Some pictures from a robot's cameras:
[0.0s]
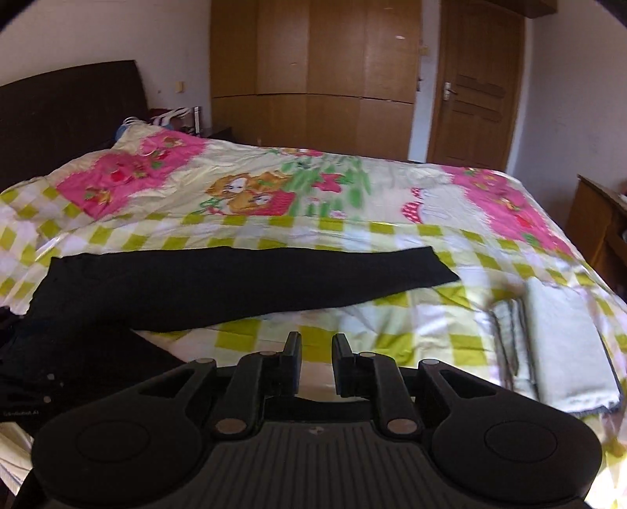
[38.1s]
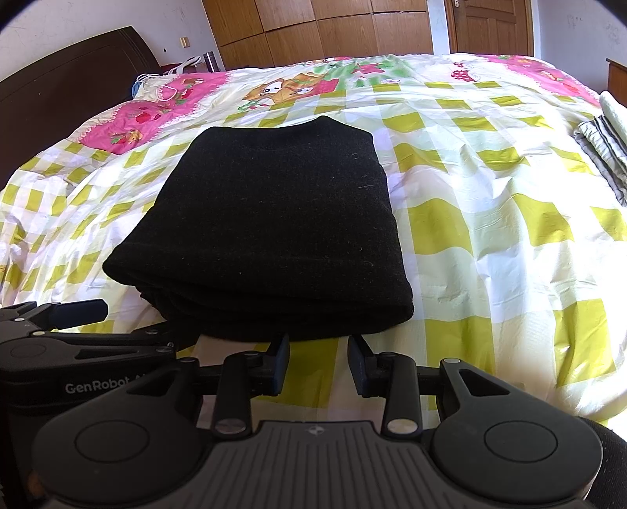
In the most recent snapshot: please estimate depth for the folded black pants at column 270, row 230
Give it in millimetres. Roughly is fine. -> 193
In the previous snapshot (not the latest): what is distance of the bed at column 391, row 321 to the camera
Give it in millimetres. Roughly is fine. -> 428
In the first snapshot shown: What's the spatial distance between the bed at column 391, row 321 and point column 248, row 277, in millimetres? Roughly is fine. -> 249
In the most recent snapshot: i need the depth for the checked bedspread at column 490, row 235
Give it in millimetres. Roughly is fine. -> 197
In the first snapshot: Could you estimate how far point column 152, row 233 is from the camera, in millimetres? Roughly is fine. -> 628
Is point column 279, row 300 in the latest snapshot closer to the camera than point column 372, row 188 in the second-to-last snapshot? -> Yes
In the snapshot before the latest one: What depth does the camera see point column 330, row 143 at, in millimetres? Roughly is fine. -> 2212
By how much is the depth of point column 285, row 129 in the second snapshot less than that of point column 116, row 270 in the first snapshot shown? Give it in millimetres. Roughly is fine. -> 214
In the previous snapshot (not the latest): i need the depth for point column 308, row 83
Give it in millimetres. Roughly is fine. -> 1933
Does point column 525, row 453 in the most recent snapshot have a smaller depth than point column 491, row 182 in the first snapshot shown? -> Yes
